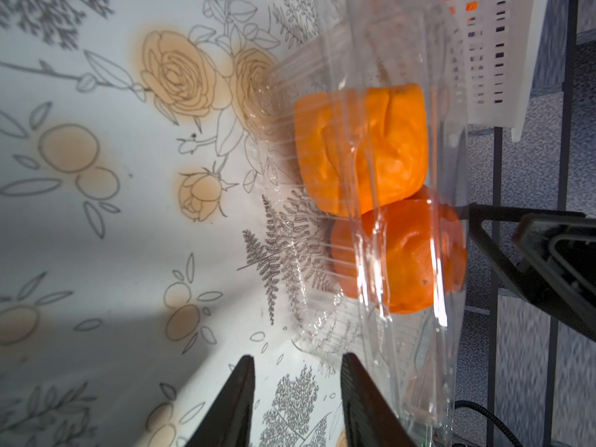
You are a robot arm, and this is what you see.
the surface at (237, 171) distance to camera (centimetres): 11.0
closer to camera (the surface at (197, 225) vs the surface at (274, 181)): surface at (197, 225)
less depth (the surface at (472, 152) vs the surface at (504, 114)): surface at (504, 114)
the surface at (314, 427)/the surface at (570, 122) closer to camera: surface at (314, 427)
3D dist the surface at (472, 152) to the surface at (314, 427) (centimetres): 56.8
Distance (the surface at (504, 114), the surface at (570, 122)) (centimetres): 37.4
